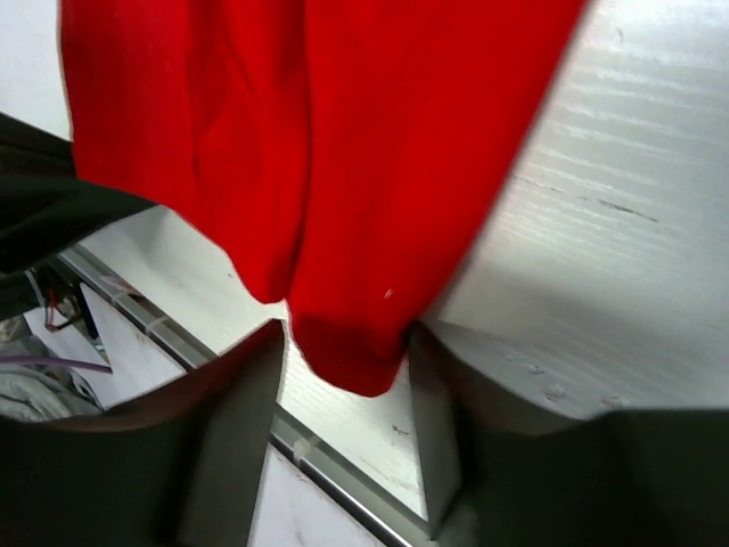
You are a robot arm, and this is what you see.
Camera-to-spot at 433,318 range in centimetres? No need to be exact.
14 centimeters.
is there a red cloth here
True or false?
True.
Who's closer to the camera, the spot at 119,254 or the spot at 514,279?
The spot at 514,279.
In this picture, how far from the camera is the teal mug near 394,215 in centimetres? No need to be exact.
I don't see any teal mug in this image.
